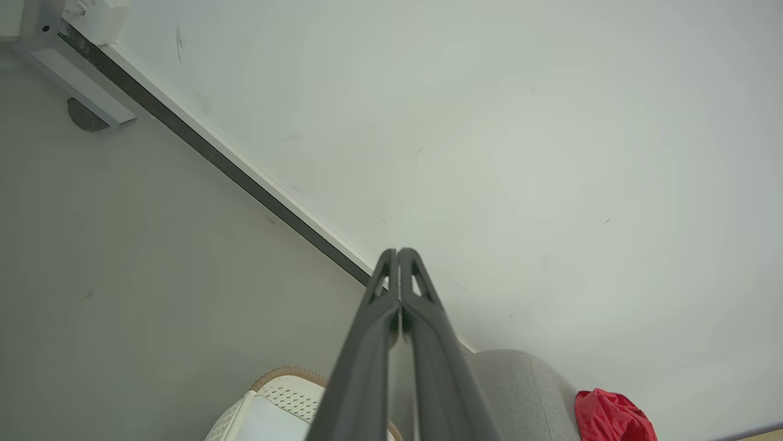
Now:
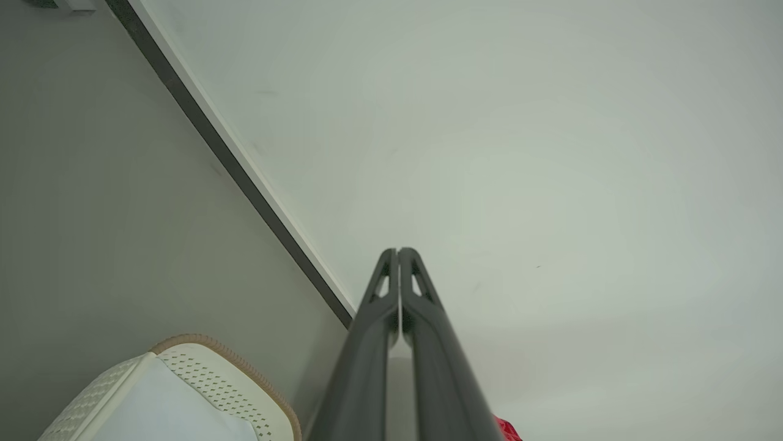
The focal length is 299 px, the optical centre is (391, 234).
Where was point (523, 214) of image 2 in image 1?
[575, 169]
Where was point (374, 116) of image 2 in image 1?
[390, 124]
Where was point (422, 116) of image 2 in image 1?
[436, 107]
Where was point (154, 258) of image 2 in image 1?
[238, 310]
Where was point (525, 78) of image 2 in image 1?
[528, 30]
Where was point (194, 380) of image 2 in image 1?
[296, 409]
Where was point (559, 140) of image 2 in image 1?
[588, 79]
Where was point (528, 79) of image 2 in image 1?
[533, 31]
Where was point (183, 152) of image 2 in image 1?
[238, 212]
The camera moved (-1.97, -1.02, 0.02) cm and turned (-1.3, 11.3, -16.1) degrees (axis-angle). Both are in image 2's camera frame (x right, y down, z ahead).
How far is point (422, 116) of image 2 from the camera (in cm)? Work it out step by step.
Match in image 1: (436, 107)
Lens distortion: small
Without the rotation = (436, 107) rotated by (1.3, -11.3, 16.1) degrees = (412, 111)
Parallax in x = 412 − 422 = -10 px
Pixels from centre = 412 − 391 = 21 px
Depth = (focal length × move right − pixels from centre × move ahead) / parallax = (299 × (-1.97) − 21 × 0.02) / (-10) = (-589.03 − 0.42) / (-10) = -589.45 / (-10) = 58.9 cm
